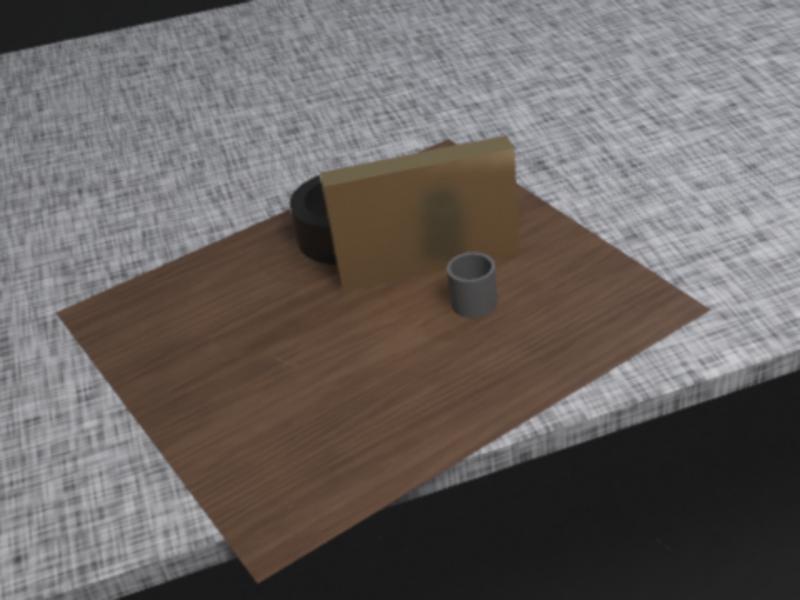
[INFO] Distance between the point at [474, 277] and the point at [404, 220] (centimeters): 8.7 centimetres
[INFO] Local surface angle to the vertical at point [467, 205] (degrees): 0°
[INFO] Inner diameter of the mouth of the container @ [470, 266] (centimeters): 3.9 centimetres
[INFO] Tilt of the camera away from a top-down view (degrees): 52°
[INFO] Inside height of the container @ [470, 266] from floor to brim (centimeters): 3.6 centimetres
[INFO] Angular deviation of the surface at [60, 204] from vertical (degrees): 90°
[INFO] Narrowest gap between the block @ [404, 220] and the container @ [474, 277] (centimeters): 3.9 centimetres
